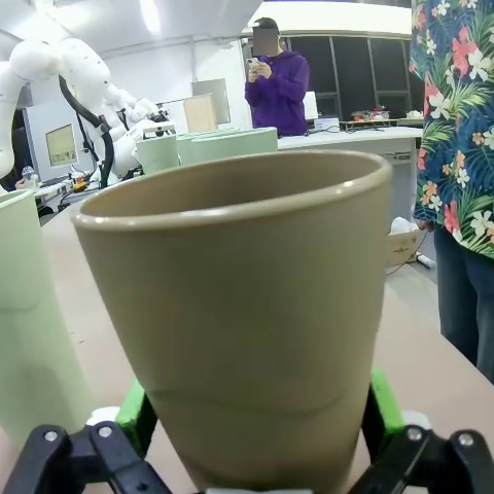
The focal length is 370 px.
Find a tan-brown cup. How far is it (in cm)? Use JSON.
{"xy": [239, 270], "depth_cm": 6.0}
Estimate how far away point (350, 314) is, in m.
0.072
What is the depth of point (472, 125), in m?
0.446
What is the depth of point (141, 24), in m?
4.291
